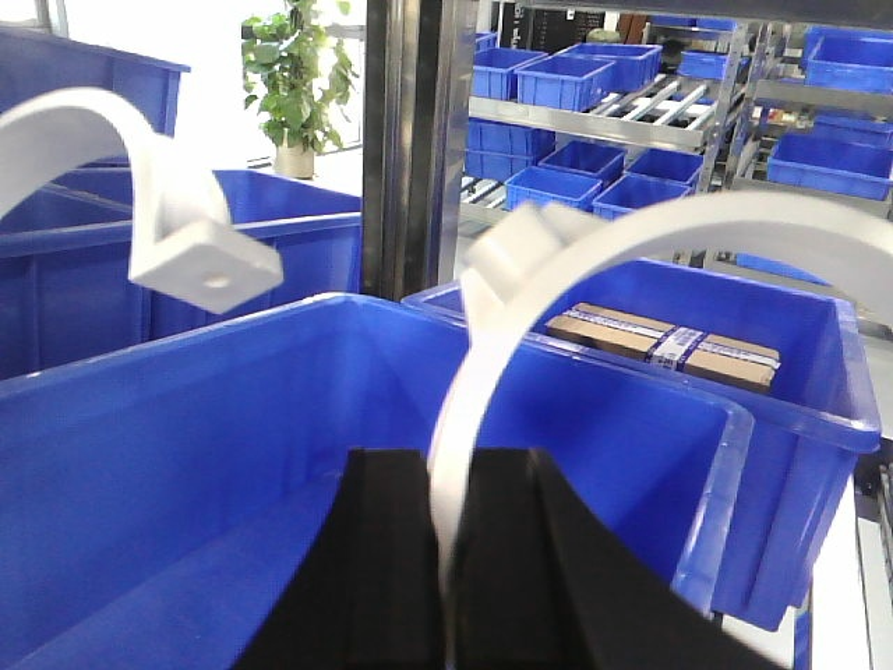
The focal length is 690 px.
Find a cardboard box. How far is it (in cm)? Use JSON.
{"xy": [733, 362], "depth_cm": 77.8}
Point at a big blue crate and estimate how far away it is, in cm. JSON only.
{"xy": [816, 418], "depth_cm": 44.2}
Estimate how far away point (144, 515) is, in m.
0.425
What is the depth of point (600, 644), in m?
0.067
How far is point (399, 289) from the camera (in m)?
0.876
